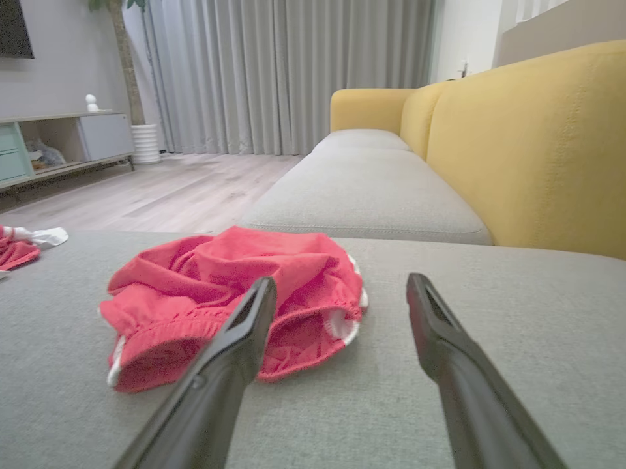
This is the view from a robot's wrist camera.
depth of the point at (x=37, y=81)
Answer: Maybe 247.7 centimetres.
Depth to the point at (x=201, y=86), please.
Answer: It's roughly 373.9 centimetres from the lens.
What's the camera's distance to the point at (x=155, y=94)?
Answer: Its depth is about 382.1 centimetres.
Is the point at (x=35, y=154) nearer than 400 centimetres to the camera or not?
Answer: Yes
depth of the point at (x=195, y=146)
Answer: Around 397.5 centimetres.
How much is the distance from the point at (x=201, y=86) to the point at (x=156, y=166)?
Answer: ~113.2 centimetres
